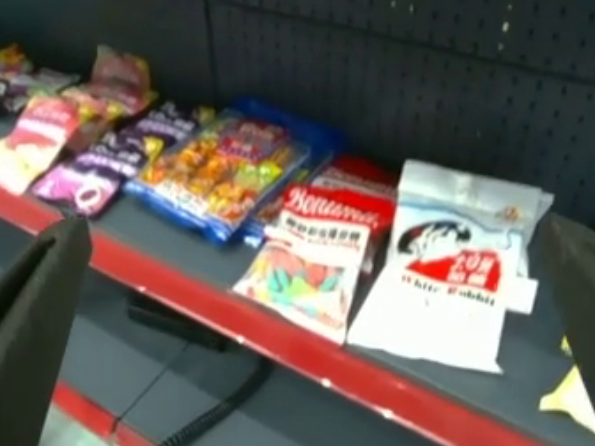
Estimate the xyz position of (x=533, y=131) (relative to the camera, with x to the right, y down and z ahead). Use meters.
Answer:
(0.257, -0.098, 0.655)

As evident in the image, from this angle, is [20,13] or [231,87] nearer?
[231,87]

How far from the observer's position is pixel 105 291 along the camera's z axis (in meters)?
1.114

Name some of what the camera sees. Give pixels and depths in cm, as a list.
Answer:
- white bag (454, 264): 57.4 cm

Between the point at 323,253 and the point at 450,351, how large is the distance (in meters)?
0.155

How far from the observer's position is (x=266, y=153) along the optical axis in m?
0.729

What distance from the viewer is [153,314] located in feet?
3.410

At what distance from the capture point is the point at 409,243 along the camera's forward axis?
592 mm

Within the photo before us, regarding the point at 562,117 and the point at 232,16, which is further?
the point at 232,16

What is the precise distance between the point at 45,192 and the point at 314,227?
34.1 cm

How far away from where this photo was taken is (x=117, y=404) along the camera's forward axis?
0.947 metres

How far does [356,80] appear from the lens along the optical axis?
730mm

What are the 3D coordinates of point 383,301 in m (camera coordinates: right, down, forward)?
(0.083, 0.076, 0.562)

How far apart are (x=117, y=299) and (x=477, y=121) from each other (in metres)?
0.738

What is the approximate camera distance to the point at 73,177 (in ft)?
2.364

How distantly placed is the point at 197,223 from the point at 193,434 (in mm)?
429

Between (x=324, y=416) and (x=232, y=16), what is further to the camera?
(x=324, y=416)

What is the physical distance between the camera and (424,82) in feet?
2.251
